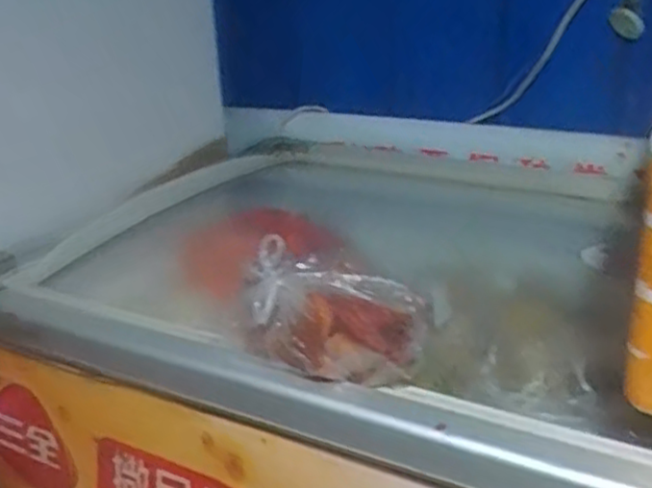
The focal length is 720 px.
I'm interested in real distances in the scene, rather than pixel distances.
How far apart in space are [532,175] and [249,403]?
958 mm

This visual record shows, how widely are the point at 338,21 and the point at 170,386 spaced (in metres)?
0.852

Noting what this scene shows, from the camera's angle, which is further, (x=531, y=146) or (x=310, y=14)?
(x=531, y=146)

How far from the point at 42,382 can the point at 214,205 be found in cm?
52.4

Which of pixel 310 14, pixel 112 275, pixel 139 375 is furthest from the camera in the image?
pixel 310 14

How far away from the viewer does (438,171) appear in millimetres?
1476

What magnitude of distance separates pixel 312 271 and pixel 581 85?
0.923 m

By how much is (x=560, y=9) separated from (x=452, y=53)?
11.09 inches

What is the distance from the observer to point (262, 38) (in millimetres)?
1321

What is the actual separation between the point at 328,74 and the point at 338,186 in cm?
23.8

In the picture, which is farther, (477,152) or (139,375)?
(477,152)

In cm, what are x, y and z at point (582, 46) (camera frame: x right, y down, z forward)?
(48.2, -37.2, 135.7)

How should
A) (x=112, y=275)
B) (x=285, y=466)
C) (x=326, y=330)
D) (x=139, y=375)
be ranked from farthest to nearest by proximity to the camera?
(x=112, y=275), (x=139, y=375), (x=285, y=466), (x=326, y=330)

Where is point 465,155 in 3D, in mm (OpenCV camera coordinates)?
(291, -185, 1503)

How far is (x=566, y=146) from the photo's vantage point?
1445 mm

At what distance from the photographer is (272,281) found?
705 mm

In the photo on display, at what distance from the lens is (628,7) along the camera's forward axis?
1.305m

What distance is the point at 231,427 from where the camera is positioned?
2.398ft

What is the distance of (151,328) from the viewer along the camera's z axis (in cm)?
81.9

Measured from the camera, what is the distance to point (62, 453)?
0.937 m

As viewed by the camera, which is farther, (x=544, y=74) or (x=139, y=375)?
(x=544, y=74)

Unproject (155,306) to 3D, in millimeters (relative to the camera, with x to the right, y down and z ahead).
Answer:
(-259, 95, 1097)

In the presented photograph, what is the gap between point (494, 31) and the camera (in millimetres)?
1504
